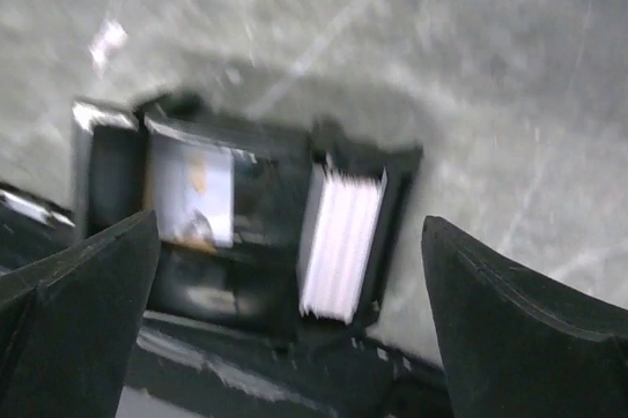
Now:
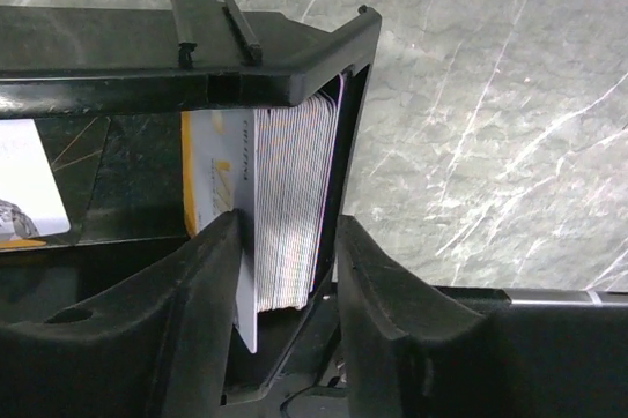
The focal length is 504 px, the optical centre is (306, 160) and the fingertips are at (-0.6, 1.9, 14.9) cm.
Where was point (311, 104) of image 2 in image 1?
[366, 178]
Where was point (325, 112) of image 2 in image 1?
[374, 185]
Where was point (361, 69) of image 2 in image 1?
[401, 174]
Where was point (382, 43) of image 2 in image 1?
[440, 171]
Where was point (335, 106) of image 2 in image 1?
[380, 185]
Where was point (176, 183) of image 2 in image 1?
[297, 233]
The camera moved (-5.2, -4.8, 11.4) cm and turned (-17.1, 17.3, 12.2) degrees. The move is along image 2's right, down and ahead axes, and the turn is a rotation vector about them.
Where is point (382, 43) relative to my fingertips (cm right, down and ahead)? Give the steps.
Same point in image 1: (440, 171)
Lens distortion: small
With the camera's turn undone = (440, 171) rotated by (17.1, -17.3, -12.2) degrees = (270, 6)
Shift in x = 270 - 382 = -112 px
Pixels from centre = 270 - 306 = -36 px
Depth = (focal length × move right - pixels from centre × move ahead) / shift = (504 × (-5.2) - (-36) × 11.4) / (-112) = (-2620.8 - (-410.4)) / (-112) = -2210.4 / (-112) = 19.7 cm
Right of the camera = (x - centre x) × depth / focal length = (382 - 306) × 19.7 / 504 = 3.0 cm
Down from the camera = (y - centre y) × depth / focal length = (43 - 160) × 19.7 / 504 = -4.6 cm
Offset = (right, down, depth) - fingertips = (3.0, -4.6, 19.7) - (-0.6, 1.9, 14.9) = (3.6, -6.5, 4.8) cm
Between the fingers? no
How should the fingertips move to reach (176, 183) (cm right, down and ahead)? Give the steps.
Same point in image 1: (297, 233)
Lens distortion: small
With the camera's turn undone = (297, 233) rotated by (17.1, -17.3, -12.2) degrees = (139, 99)
Shift in y = 99 - 183 = -84 px
Pixels from centre = 99 - 160 = -61 px
Depth = (focal length × move down - pixels from centre × move ahead) / shift = (504 × (-4.8) - (-61) × 11.4) / (-84) = (-2419.2 - (-695.4)) / (-84) = -1723.8 / (-84) = 20.5 cm
Right of the camera = (x - centre x) × depth / focal length = (176 - 306) × 20.5 / 504 = -5.3 cm
Down from the camera = (y - centre y) × depth / focal length = (183 - 160) × 20.5 / 504 = 0.9 cm
Offset = (right, down, depth) - fingertips = (-5.3, 0.9, 20.5) - (-0.6, 1.9, 14.9) = (-4.7, -1.0, 5.6) cm
Between the fingers? no
